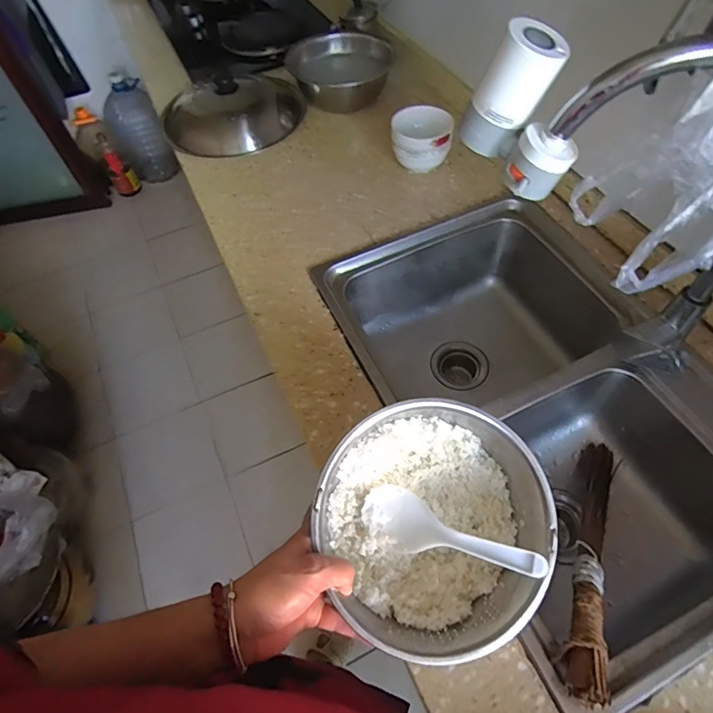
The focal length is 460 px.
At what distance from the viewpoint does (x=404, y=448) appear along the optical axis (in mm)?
481

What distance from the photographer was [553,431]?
0.758m

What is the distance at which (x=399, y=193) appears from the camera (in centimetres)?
91.1

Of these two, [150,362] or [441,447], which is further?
[150,362]

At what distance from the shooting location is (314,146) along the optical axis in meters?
1.023

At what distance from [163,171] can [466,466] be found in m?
2.484

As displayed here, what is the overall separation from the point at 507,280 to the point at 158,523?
1.271 metres

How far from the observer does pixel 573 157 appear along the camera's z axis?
45.3cm

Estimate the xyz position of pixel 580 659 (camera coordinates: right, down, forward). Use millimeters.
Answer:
(220, 298, 448)

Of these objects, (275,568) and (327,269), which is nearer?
(275,568)

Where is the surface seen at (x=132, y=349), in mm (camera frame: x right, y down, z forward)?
(-896, -27, 1821)

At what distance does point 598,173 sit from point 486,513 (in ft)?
1.211

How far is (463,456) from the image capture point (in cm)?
47.5

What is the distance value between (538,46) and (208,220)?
65.4 cm

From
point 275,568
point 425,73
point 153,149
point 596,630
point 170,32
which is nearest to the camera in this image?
point 275,568

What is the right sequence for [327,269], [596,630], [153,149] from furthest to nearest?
[153,149] > [327,269] > [596,630]

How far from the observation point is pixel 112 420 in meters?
1.630

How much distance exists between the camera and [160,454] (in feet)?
5.236

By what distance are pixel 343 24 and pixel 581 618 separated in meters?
1.357

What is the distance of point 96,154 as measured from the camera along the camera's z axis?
2.356 metres

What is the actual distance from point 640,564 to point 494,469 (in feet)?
1.217

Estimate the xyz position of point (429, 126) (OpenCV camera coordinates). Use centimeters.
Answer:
(14.7, -46.5, 92.2)
